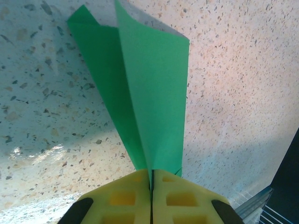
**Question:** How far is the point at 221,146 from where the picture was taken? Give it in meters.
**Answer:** 0.226 meters, roughly.

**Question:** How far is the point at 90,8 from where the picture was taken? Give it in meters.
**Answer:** 0.085 meters, roughly.

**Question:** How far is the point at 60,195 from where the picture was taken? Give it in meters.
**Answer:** 0.112 meters, roughly.

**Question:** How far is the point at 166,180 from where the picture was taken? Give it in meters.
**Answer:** 0.079 meters, roughly.

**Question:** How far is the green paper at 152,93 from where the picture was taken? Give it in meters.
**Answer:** 0.123 meters, roughly.

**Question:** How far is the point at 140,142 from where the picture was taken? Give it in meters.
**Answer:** 0.131 meters, roughly.

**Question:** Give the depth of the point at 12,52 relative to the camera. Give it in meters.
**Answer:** It's 0.074 meters away.

